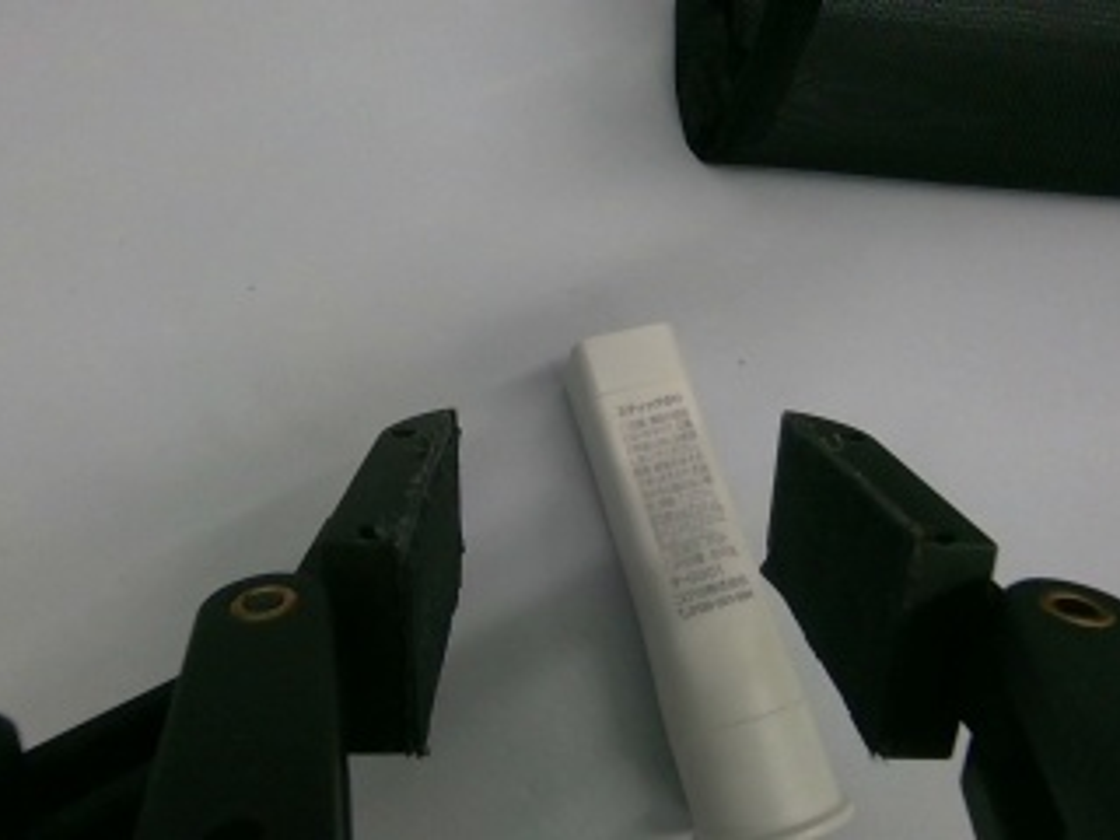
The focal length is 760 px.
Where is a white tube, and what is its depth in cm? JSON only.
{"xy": [736, 712], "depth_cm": 12.1}
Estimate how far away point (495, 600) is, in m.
0.146
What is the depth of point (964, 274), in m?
0.178
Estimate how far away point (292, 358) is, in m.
0.156
